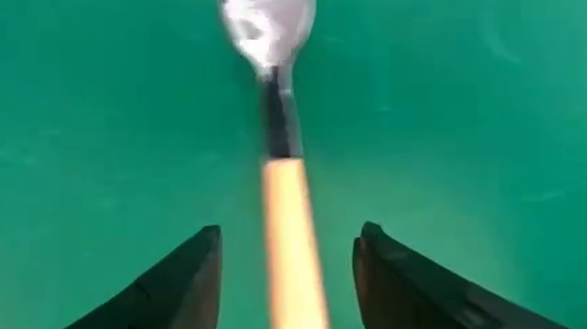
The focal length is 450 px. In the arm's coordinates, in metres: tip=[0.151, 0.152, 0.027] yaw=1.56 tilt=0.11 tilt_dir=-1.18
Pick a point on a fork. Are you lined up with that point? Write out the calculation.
Fork: at (279, 163)
Spot straight below the gripper: (300, 187)
Error right in the picture ≈ -0.007 m
Error up in the picture ≈ 0.007 m
Picture right, in the arm's axes = (cos(yaw), sin(yaw)) = (cos(1.56), sin(1.56)) = (0.011, 1.000)
Picture up, in the arm's axes = (-sin(yaw), cos(yaw)) = (-1.000, 0.011)
Move = error right * picture right + error up * picture up = -0.007 * (0.011, 1.000) + 0.007 * (-1.000, 0.011) = (-0.007, -0.007) m
New position = tip + move = (0.151, 0.152) + (-0.007, -0.007) = (0.144, 0.145) m
Distance to move = sqrt((-0.007)^2 + (-0.007)^2) = 0.010 m
Lined up (within 0.02 m)? 0.010 < 0.02, so yes
